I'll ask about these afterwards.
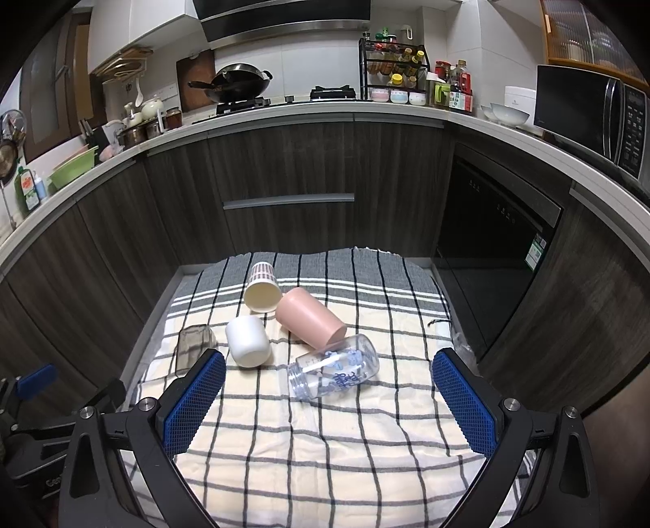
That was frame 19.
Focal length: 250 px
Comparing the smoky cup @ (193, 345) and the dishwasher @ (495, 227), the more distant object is the dishwasher.
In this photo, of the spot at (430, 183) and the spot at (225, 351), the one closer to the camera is the spot at (225, 351).
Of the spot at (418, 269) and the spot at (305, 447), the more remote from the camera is the spot at (418, 269).
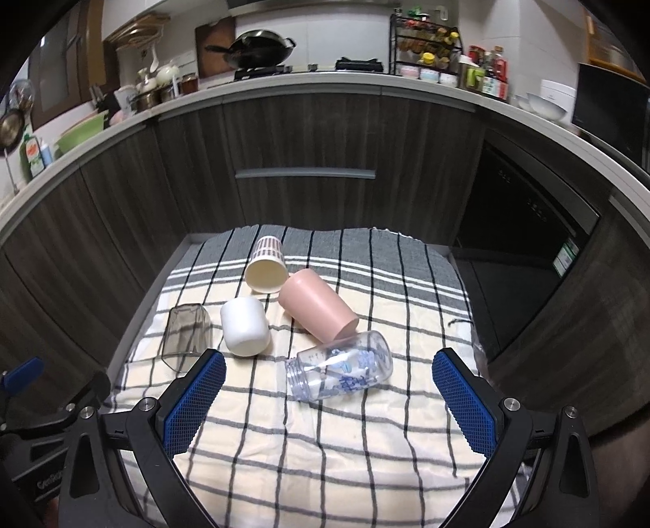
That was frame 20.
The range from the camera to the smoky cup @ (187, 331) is 35 cm.
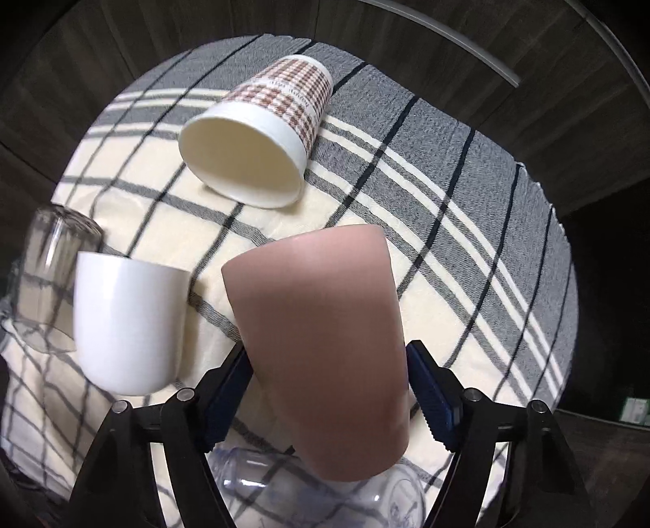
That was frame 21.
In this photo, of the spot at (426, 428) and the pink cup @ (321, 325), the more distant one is the spot at (426, 428).
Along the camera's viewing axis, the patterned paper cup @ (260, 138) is 9 cm out.
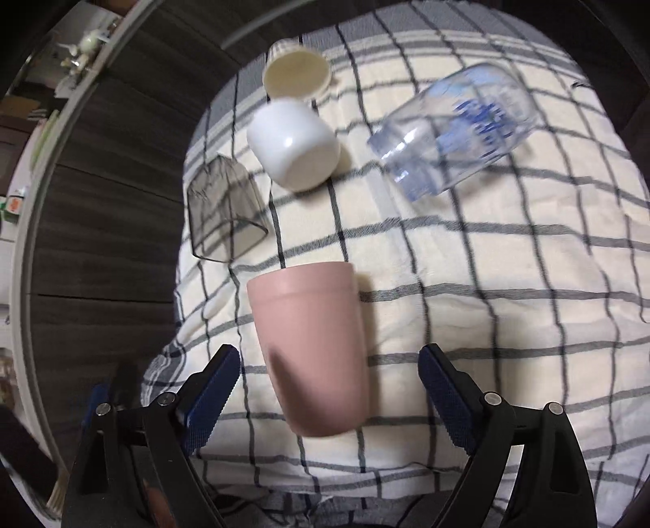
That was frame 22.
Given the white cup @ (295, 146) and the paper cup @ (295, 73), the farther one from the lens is the paper cup.
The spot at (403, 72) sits 19 cm from the camera.
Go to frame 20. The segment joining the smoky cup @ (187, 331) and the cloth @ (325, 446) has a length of 27 cm.
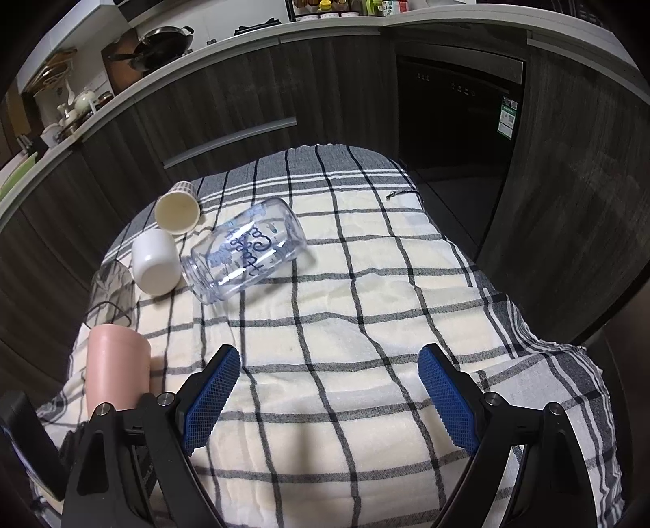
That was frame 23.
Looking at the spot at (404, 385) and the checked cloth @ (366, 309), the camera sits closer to the spot at (404, 385).
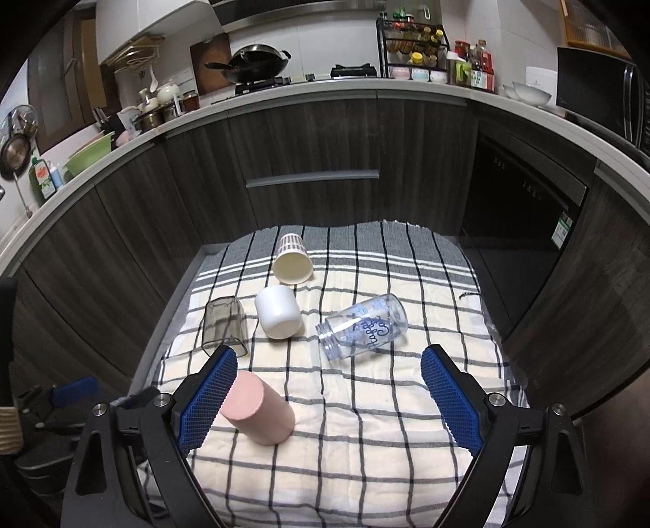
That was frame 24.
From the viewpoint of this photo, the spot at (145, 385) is 79 cm away.
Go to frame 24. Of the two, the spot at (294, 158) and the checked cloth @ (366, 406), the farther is the spot at (294, 158).
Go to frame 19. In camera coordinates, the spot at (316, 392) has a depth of 31 cm.
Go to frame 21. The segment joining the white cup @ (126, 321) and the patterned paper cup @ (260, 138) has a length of 9 cm.
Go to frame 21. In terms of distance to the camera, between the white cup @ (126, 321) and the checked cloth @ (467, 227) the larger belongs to the checked cloth.
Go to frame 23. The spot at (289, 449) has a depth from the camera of 15 cm.
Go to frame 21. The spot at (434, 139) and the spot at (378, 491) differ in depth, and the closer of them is the spot at (378, 491).
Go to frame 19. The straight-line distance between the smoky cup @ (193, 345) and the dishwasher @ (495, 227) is 80 cm.
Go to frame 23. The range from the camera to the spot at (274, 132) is 83 cm.
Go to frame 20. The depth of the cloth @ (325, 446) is 25 cm.
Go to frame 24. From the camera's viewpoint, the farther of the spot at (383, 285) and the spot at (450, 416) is the spot at (383, 285).
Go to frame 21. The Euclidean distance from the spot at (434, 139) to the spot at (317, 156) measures 10 cm.
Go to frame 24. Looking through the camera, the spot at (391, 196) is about 102 cm away.
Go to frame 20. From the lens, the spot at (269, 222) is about 112 cm away.
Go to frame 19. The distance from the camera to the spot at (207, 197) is 100 cm.
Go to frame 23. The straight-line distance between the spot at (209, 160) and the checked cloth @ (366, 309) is 96 cm.
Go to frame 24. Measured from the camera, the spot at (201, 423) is 7 cm away.
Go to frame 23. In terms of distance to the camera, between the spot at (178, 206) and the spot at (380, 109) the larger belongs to the spot at (380, 109).
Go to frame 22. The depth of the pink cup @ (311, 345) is 14 cm.
